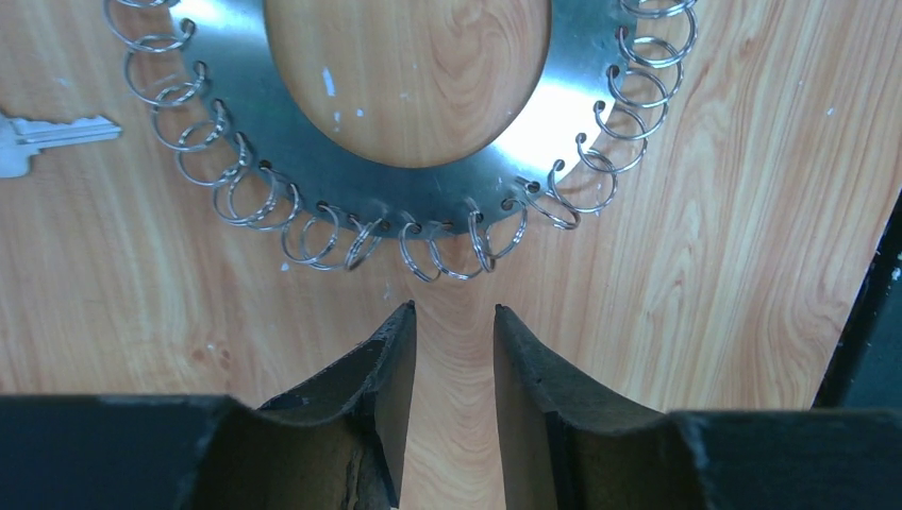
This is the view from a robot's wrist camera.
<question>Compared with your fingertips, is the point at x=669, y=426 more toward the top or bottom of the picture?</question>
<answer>bottom</answer>
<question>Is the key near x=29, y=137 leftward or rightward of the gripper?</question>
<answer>left</answer>
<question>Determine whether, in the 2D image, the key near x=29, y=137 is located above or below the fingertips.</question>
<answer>above</answer>
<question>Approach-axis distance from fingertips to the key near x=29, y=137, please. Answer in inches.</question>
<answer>about 1.7 in</answer>
